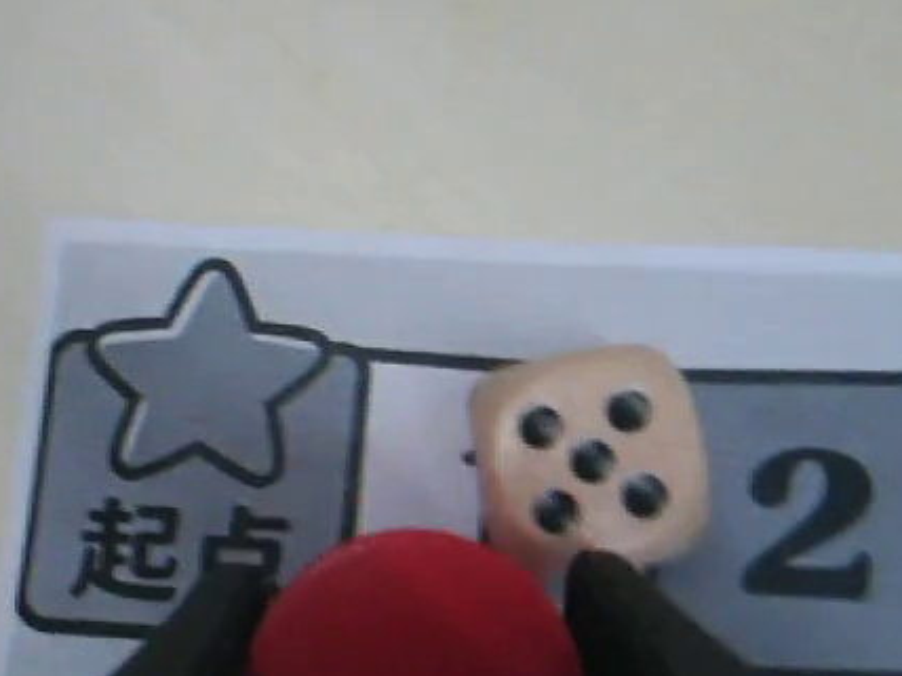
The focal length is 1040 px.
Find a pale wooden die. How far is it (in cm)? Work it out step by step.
Position in the image: (546, 415)
Endpoints: (479, 476), (703, 445)
Span in the image = sqrt((703 - 479)^2 + (476 - 445)^2) = 226 px
True span ≈ 2.9 cm
Depth = focal length * true span / span in the image = 1040 * 2.9 / 226 = 13.3 cm
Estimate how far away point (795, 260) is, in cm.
16.6
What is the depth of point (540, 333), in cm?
16.8
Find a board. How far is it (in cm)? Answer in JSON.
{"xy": [251, 394], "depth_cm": 17.1}
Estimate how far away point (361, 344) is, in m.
0.170
